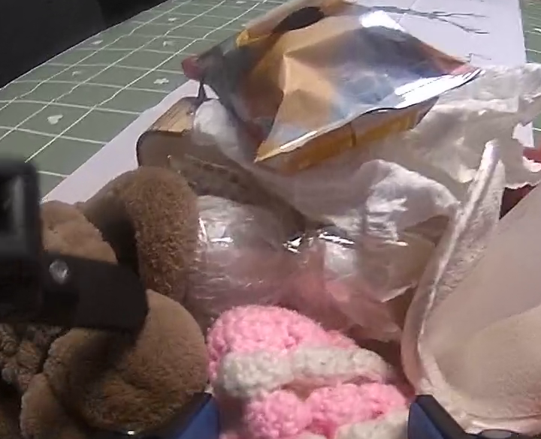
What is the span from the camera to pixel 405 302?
184 millimetres

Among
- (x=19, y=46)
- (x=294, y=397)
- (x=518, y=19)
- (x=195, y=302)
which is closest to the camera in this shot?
(x=294, y=397)

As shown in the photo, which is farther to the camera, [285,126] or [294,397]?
[285,126]

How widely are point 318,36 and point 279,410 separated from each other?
0.417 ft

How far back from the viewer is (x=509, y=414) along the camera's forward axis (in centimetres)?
18.8

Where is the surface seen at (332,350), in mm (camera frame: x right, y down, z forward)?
(17, 36, 153)

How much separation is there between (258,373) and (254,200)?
8.5 cm

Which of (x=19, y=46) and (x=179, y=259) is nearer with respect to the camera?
(x=179, y=259)

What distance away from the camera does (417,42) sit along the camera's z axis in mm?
192

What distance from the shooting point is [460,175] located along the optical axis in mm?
195

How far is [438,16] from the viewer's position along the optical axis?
2.229 ft

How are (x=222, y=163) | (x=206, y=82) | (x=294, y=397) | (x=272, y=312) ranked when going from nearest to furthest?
(x=294, y=397)
(x=272, y=312)
(x=222, y=163)
(x=206, y=82)

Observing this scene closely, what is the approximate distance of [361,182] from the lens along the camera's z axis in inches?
7.38

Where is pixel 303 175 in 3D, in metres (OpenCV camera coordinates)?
(0.011, -0.015, 0.195)

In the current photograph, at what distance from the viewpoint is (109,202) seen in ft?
0.648

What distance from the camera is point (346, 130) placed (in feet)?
0.605

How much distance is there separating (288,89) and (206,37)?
0.443m

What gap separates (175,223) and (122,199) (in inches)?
0.98

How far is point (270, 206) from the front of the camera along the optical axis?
21.0cm

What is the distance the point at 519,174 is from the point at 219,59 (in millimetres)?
161

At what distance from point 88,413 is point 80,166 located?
253 millimetres

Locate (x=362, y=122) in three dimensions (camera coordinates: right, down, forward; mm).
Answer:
(30, -32, 185)

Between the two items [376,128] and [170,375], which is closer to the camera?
[170,375]
